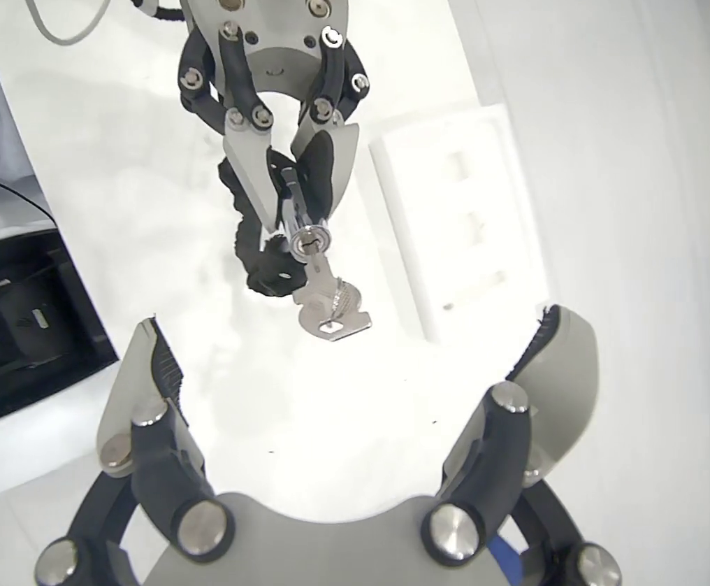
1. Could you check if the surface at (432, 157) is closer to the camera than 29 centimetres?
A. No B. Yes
A
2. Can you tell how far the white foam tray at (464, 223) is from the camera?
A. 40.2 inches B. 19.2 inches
B
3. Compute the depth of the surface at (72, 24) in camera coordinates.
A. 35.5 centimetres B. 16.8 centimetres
A
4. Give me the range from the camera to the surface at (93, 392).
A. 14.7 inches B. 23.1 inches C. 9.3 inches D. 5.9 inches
B
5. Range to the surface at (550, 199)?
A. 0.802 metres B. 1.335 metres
B
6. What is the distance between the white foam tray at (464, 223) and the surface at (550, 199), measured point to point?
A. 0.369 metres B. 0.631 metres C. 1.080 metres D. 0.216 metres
C
